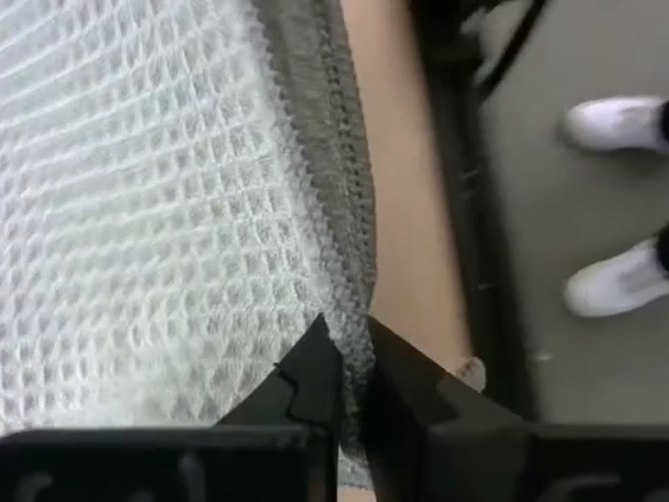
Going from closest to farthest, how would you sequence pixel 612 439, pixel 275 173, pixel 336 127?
pixel 612 439
pixel 336 127
pixel 275 173

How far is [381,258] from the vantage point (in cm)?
14.3

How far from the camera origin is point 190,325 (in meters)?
0.13

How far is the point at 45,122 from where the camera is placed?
13.8 cm

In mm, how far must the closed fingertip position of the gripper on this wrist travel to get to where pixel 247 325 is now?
29

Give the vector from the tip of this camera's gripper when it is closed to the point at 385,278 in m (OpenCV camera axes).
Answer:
(0.013, -0.012, 0.033)

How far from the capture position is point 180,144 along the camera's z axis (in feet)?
0.42

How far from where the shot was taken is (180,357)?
0.409ft

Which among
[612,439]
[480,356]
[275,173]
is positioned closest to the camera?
[612,439]

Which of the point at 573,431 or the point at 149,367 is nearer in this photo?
the point at 573,431

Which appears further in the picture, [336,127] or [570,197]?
[570,197]

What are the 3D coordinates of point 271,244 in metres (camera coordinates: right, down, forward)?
(-0.017, -0.002, 0.121)

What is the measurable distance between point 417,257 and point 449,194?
0.02 meters

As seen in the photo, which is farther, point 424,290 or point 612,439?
point 424,290

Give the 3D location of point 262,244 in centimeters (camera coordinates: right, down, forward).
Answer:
(-2.0, -0.2, 12.2)

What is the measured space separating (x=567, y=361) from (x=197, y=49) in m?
0.14

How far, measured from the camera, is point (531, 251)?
0.14 meters

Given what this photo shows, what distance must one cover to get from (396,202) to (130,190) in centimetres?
8.2

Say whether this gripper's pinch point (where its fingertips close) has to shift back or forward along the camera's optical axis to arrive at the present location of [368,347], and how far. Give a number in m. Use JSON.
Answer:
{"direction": "back", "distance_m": 0.026}

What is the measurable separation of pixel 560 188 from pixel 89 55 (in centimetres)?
15.4

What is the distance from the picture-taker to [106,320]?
13.0 cm

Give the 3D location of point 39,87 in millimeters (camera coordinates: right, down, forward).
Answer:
(-95, -53, 139)

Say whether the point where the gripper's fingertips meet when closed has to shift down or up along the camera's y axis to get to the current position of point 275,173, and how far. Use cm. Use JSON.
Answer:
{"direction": "up", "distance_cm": 4.1}

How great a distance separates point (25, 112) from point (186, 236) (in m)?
0.07

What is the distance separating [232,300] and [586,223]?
11.3cm

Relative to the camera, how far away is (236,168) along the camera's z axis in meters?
0.12

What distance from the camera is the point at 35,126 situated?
0.454 ft
